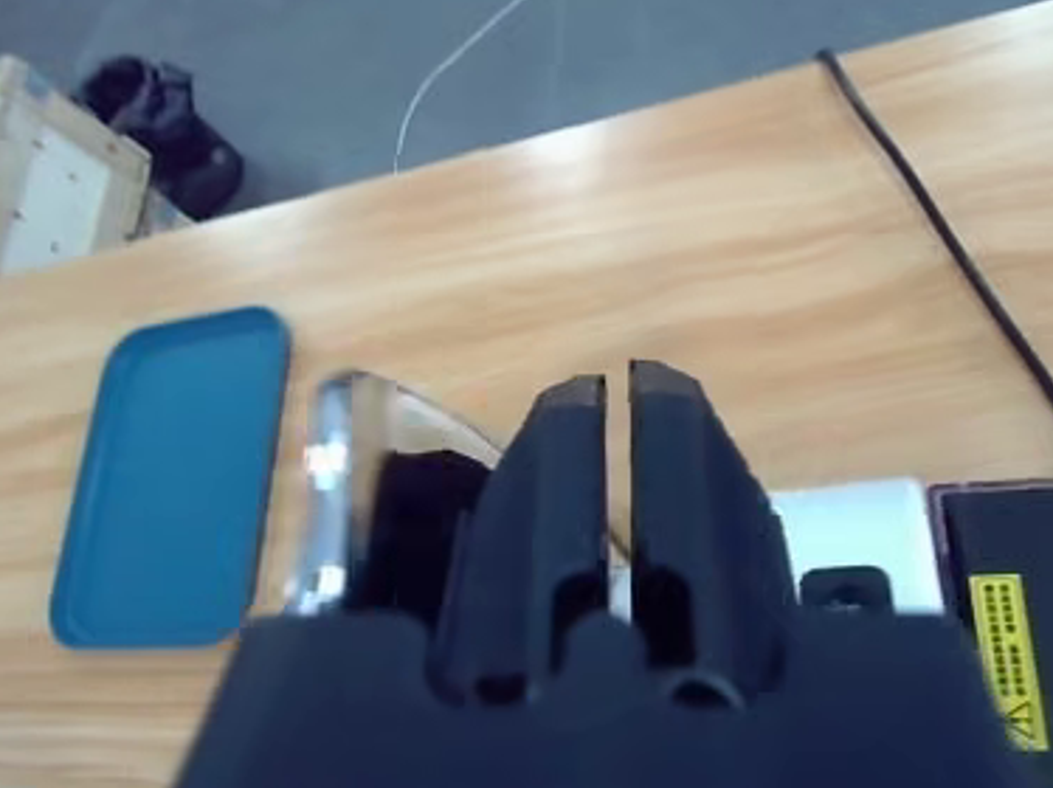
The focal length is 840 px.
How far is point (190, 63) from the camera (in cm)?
212.2
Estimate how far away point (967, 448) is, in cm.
40.5
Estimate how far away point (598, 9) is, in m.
1.673
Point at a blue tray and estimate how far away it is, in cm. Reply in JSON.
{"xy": [173, 485], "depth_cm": 58.3}
